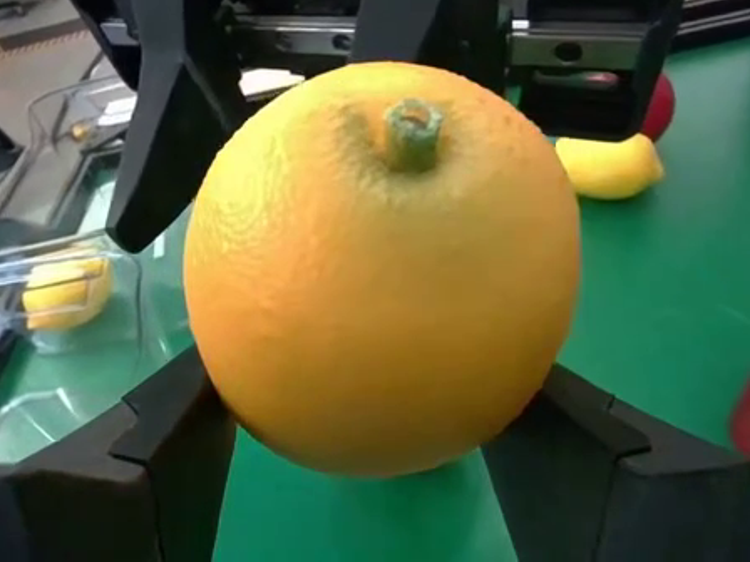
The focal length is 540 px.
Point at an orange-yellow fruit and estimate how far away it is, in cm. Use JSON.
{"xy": [385, 235], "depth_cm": 6.1}
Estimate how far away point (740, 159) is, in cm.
39.4
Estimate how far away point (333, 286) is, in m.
0.062
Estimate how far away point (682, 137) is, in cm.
42.6
